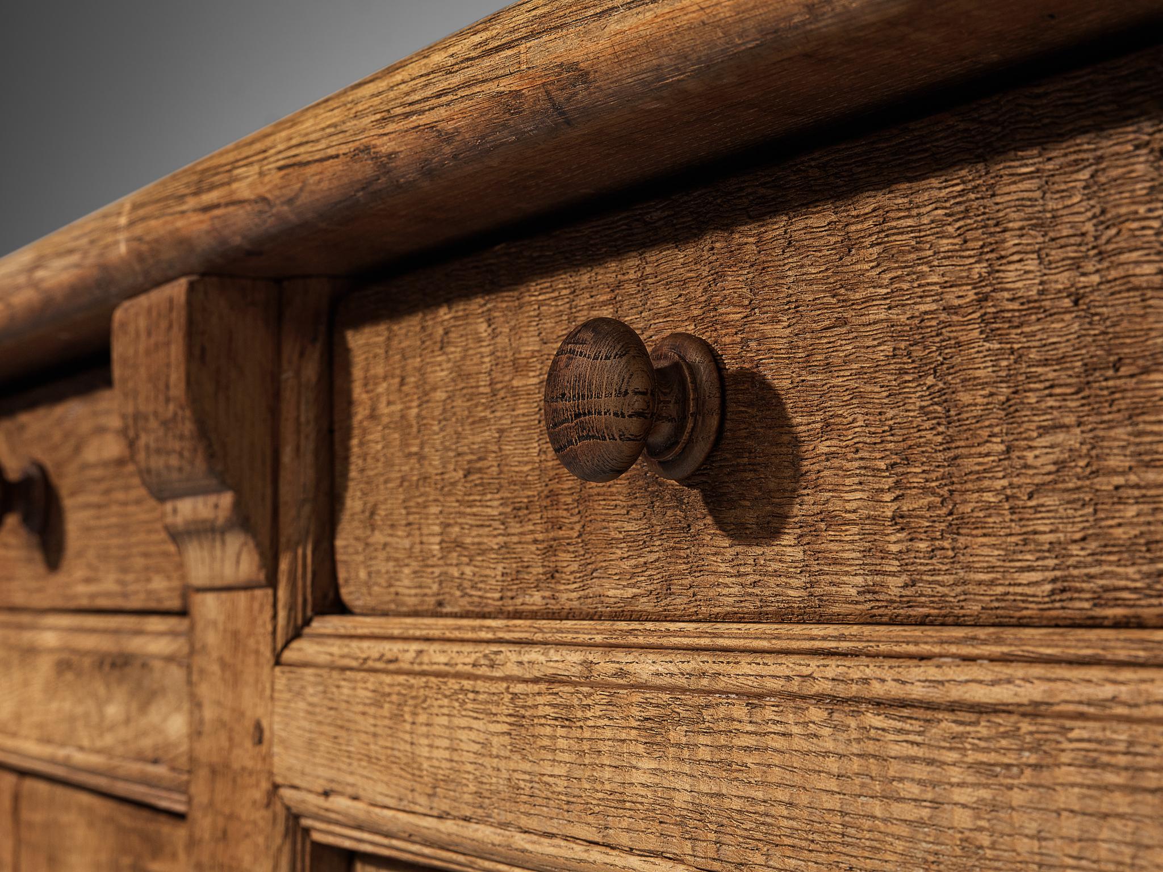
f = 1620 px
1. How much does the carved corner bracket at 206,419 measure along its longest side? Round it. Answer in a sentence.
I'd put the carved corner bracket at 206,419 at 0.09 meters.
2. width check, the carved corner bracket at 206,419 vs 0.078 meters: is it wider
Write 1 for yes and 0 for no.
0
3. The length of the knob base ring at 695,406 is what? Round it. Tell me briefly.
0.03 meters.
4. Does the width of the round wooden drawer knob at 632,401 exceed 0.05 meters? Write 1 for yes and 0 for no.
0
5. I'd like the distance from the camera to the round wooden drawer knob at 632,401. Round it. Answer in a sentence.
That's 0.34 meters.
